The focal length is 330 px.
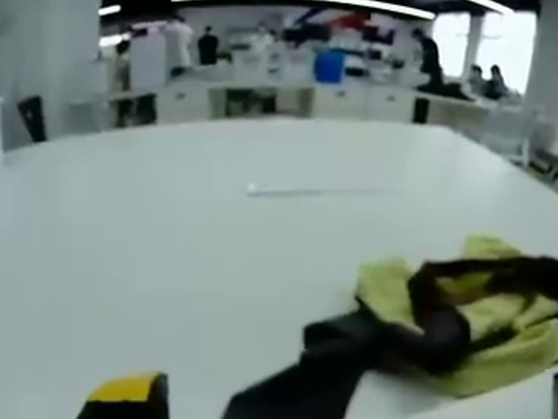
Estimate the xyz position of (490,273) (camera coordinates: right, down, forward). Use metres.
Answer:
(0.208, 0.062, 0.277)

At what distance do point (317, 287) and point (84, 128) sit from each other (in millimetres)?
2763

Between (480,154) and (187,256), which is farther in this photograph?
(480,154)

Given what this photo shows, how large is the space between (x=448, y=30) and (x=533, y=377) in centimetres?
655.7

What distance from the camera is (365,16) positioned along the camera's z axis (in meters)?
5.120

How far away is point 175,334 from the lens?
0.951 ft

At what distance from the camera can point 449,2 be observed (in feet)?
15.735

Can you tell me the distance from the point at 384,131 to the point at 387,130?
0.144ft

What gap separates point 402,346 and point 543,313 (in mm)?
159

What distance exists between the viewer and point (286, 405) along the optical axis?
0.222 metres

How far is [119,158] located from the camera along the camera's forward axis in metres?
0.779

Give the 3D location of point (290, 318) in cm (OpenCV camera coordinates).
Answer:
(0.9, 10.4, 30.7)

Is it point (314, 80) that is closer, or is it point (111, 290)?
point (111, 290)

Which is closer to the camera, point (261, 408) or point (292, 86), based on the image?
point (261, 408)

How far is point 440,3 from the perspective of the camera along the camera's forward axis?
16.325ft

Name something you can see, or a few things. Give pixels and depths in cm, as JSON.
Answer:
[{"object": "crumpled garment", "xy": [462, 320], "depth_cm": 22.4}, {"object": "thin pale strip", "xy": [312, 190], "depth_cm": 57.2}, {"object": "white table", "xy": [128, 245], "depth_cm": 42.7}]

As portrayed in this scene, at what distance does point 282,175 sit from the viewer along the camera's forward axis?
0.640 meters

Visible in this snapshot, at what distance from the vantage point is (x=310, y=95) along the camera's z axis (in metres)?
2.431
